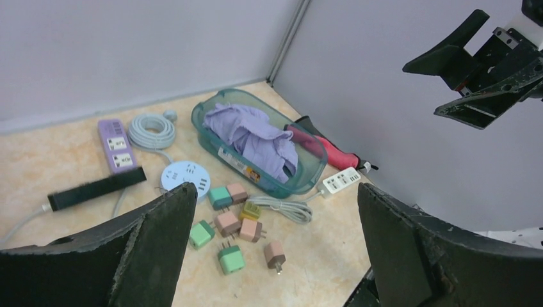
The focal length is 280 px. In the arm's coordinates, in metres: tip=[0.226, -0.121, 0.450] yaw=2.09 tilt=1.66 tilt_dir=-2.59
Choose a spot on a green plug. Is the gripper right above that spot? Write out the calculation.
Green plug: at (230, 257)
Spot straight below the gripper: below the picture
Offset right in the picture: about 0.052 m
Offset up in the picture: about 0.154 m
Picture right, in the arm's axes = (cos(yaw), sin(yaw)) = (cos(2.09), sin(2.09)) = (-0.496, 0.868)
Picture up, in the arm's axes = (-sin(yaw), cos(yaw)) = (-0.868, -0.496)
Move = offset right * picture right + offset up * picture up = 0.052 * (-0.496, 0.868) + 0.154 * (-0.868, -0.496) = (-0.159, -0.031) m
Goal = tip + move = (0.226, -0.121) + (-0.159, -0.031) = (0.067, -0.152) m
Distance to move = sqrt((-0.159)^2 + (-0.031)^2) = 0.162 m
Lined up (within 0.02 m)? 0.162 >= 0.02, so no
